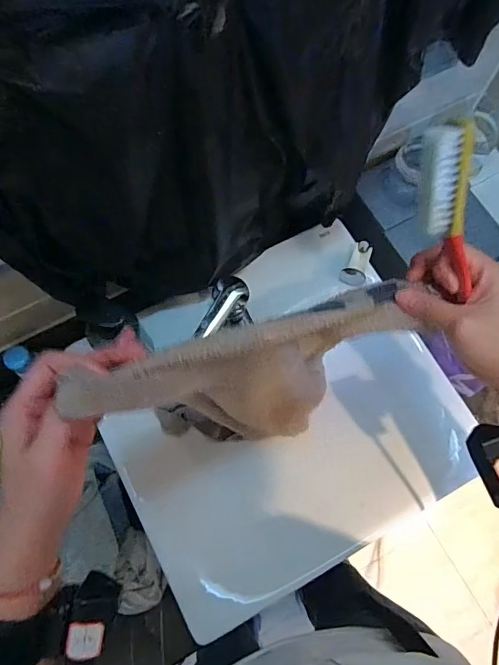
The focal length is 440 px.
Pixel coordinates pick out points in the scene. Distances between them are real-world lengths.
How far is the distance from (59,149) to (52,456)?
229mm

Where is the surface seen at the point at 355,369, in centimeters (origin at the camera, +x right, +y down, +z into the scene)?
(16.5, 6.1, 68.6)

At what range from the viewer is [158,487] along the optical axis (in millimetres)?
604

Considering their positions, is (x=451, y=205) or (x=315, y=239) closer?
(x=451, y=205)

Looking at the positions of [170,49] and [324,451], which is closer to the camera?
[170,49]

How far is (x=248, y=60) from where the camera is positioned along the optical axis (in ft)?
1.25

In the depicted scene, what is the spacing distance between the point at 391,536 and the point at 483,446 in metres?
1.20

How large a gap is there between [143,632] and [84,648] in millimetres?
418

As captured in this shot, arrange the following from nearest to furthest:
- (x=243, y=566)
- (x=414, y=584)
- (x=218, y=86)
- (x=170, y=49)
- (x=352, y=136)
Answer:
1. (x=170, y=49)
2. (x=218, y=86)
3. (x=352, y=136)
4. (x=243, y=566)
5. (x=414, y=584)

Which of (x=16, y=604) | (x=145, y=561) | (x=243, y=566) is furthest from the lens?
(x=145, y=561)

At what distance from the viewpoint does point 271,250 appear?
2.293 ft

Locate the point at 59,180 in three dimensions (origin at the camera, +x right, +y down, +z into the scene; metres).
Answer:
(-0.155, -0.122, 0.371)

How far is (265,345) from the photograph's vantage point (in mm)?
354

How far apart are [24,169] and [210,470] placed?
18.01 inches

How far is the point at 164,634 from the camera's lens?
0.64 meters

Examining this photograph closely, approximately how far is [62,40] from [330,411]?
561 millimetres

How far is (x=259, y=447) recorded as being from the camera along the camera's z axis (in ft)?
2.21

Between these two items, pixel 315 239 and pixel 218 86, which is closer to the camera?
pixel 218 86

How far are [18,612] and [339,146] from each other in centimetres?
51.3

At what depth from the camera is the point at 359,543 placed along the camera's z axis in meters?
0.56

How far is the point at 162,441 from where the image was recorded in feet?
2.10

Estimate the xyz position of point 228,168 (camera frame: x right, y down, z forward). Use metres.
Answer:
(-0.022, -0.171, 0.481)

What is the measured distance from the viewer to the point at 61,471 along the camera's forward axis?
27.8 cm
